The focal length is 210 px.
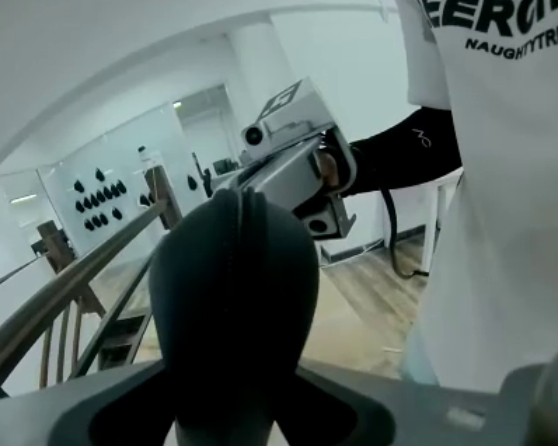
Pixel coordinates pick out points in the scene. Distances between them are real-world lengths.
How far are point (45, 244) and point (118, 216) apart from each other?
73.21 inches

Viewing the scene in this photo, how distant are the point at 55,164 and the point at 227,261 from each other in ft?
15.368

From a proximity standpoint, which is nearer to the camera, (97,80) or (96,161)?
(97,80)

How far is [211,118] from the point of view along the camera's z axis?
5.427 metres

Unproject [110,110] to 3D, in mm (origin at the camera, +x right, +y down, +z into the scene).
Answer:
(-2490, -1930, 2506)

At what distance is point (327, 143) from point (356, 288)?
1611 millimetres

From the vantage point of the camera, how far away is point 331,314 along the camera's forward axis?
49.5 centimetres

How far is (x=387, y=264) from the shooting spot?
178.8cm

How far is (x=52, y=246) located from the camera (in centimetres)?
131.3

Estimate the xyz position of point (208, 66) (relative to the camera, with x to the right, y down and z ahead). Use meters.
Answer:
(-0.913, -2.417, 2.789)

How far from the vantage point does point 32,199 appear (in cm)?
209.4

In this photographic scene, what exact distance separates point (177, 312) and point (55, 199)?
4365mm

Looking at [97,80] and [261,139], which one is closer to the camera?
[261,139]

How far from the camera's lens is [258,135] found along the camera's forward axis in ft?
0.701

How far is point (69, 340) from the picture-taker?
3.828 feet

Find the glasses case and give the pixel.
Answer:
[230,293]

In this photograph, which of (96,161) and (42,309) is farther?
(96,161)

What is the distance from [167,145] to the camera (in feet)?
9.958
